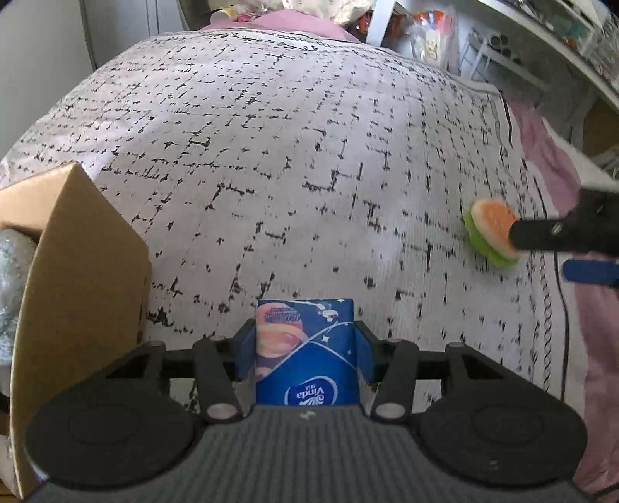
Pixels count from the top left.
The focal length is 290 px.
the patterned bedspread at x=290, y=154 camera distance = 9.0 inches
the cardboard box at x=77, y=279 depth value = 3.5 inches
which nearer the blue tissue pack at x=305, y=348 or the hamburger at x=489, y=230 = The blue tissue pack
farther item, the surface at x=493, y=381 vs the surface at x=232, y=230 = The surface at x=232, y=230
distance the cardboard box at x=77, y=279 to the surface at x=69, y=212 = 1.1 inches
